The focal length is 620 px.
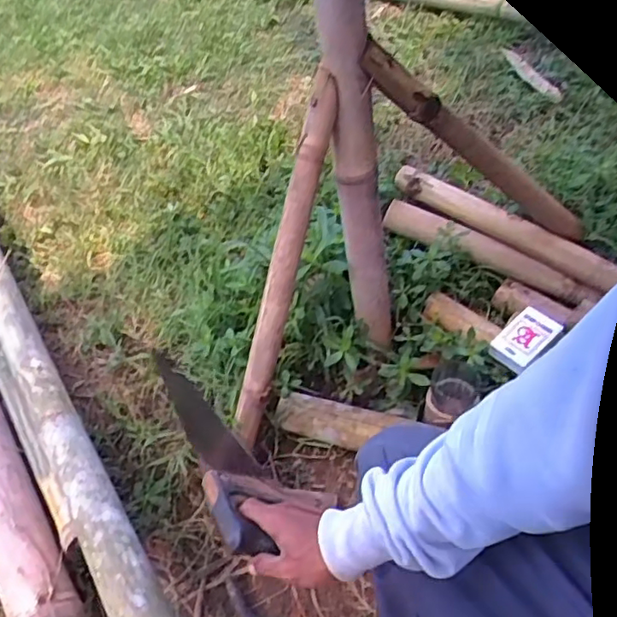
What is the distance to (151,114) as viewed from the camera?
4.949 ft

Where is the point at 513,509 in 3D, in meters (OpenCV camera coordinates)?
(0.153, 0.150, 0.462)

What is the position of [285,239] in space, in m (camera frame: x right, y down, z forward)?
(-0.029, -0.087, 0.779)

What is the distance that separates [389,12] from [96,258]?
99.0 centimetres

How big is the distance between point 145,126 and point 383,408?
0.930 metres

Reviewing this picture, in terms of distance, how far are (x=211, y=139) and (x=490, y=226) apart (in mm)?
656

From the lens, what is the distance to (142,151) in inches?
54.42

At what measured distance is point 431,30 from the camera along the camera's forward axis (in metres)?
1.518

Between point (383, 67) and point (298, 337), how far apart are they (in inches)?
17.26

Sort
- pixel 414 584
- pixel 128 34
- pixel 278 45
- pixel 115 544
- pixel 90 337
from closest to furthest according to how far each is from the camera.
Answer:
pixel 414 584 → pixel 115 544 → pixel 90 337 → pixel 278 45 → pixel 128 34

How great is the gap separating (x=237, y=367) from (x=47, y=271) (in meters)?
0.507

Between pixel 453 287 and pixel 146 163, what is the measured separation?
0.731m

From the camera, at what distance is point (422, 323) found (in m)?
0.985

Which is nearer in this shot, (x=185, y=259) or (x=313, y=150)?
(x=313, y=150)

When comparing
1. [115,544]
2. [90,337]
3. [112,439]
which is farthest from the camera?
[90,337]

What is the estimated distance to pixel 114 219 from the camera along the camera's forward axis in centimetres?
123.5

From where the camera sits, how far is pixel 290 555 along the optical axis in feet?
1.855

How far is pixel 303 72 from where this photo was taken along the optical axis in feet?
4.924

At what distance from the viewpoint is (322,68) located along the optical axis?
2.276 ft

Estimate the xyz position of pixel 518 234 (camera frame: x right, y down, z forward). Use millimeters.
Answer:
(339, -119, 1001)

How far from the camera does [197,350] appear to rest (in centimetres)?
95.7

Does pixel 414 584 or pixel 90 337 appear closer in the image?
pixel 414 584

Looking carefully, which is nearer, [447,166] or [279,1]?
[447,166]
